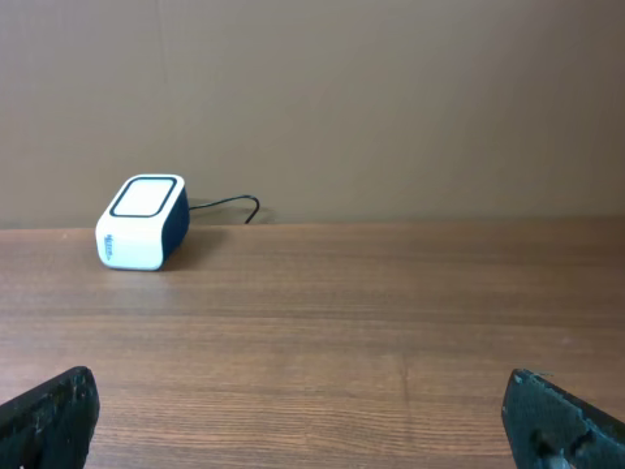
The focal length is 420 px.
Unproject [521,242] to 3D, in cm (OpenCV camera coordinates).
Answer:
(27.3, 1.1, 55.8)

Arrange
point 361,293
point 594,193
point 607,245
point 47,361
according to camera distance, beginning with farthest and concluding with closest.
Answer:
point 594,193 > point 607,245 > point 361,293 > point 47,361

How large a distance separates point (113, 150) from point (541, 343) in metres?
0.594

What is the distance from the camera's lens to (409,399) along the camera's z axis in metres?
0.328

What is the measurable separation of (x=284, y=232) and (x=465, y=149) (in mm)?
280

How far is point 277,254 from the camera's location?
55.1 cm

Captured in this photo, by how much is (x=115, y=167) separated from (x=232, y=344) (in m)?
0.382

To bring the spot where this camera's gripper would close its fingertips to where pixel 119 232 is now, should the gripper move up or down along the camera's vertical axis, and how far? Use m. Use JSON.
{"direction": "up", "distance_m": 0.037}

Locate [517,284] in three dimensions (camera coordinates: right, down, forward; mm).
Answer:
(225, 55, 469)

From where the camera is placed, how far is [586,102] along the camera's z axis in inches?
22.04

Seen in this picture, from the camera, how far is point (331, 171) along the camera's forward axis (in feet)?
2.021

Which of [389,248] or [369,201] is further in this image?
[369,201]

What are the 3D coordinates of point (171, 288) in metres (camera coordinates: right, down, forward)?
(-0.164, 0.063, 0.486)

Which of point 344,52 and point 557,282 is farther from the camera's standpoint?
point 344,52

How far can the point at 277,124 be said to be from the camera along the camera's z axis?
1.934ft

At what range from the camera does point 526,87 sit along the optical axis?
55.5 centimetres

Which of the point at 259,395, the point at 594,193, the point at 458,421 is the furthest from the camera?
the point at 594,193

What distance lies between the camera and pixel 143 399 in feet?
1.099

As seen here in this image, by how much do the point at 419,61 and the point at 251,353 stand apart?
41.7 cm

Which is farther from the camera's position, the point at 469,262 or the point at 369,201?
the point at 369,201

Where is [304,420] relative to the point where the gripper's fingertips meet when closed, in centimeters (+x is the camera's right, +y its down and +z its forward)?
(-0.4, 10.3, 21.8)

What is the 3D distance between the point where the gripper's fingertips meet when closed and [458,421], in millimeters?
261

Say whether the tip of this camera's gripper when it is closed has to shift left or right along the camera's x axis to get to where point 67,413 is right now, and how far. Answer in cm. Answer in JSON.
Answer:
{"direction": "left", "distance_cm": 4.6}

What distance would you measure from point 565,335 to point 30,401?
16.91 inches

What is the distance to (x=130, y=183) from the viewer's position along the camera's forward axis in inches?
22.38

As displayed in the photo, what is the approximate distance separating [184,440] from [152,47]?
48.3cm

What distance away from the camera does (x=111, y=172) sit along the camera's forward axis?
24.83 inches
